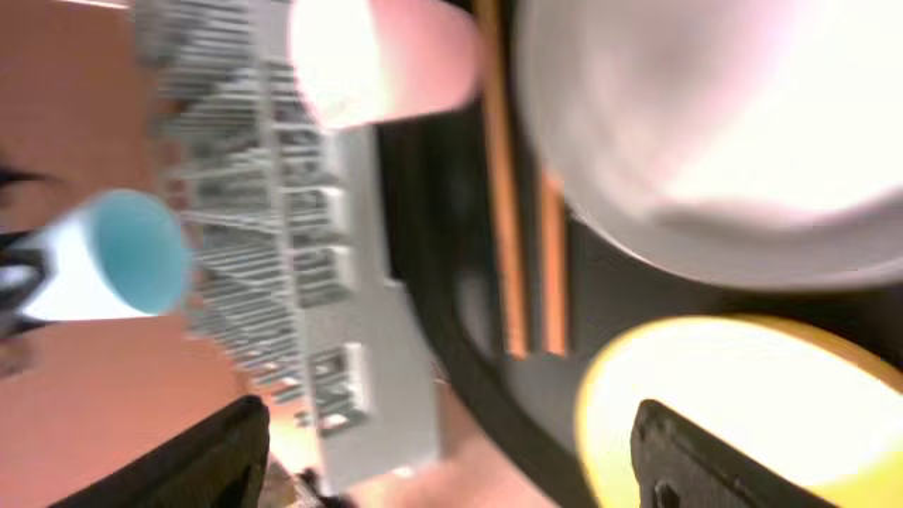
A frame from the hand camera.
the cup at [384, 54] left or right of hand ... left
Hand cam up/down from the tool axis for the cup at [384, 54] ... up
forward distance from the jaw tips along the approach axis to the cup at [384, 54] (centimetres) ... 16.1
